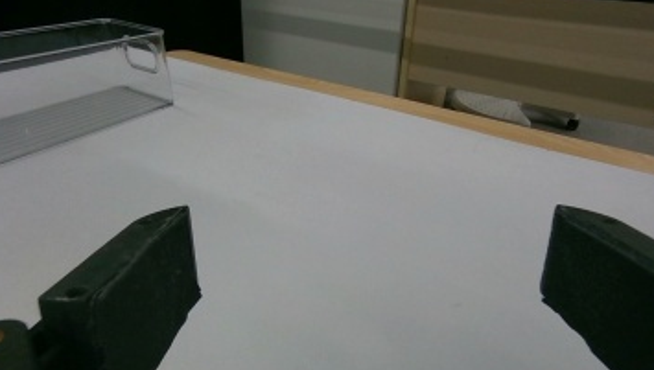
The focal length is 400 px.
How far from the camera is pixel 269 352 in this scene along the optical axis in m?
0.176

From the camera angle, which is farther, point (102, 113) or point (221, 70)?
point (221, 70)

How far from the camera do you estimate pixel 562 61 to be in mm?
1203

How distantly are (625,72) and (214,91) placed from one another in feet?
3.943

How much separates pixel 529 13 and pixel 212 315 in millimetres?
1327

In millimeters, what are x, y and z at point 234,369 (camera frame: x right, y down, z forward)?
(-39, 79, 170)

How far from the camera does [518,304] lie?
199mm

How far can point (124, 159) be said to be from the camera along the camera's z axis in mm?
327

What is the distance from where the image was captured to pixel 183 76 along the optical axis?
0.510m

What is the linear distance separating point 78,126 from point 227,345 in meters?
0.276

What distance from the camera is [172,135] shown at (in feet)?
1.201

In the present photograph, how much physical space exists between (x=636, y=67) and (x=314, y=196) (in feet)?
4.098

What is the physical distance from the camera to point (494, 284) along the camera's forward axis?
211mm

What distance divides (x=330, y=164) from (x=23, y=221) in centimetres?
21.1

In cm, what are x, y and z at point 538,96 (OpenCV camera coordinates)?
(68.6, -28.6, 128.7)

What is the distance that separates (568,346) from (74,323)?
0.197 m

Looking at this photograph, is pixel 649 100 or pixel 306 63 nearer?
pixel 649 100

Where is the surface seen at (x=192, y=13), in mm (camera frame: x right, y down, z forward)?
(-474, -605, 1439)

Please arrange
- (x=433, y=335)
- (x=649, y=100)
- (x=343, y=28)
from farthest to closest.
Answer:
1. (x=343, y=28)
2. (x=649, y=100)
3. (x=433, y=335)

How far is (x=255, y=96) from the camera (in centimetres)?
44.9

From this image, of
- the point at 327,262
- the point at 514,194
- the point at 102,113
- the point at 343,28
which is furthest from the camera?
the point at 343,28

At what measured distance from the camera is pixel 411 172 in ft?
1.021

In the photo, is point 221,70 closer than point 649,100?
Yes
